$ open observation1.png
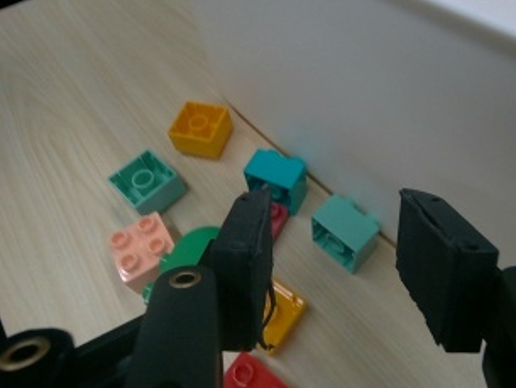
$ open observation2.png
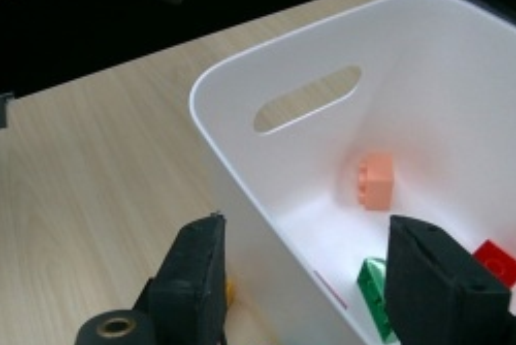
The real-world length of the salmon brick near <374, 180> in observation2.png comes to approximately 42 millimeters.
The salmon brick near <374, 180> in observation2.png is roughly 26 millimeters across.
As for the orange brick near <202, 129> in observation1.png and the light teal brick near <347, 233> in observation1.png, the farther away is the orange brick.
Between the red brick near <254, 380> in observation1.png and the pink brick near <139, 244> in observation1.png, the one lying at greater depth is the pink brick.
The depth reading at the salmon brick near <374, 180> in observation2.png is 325 millimeters.
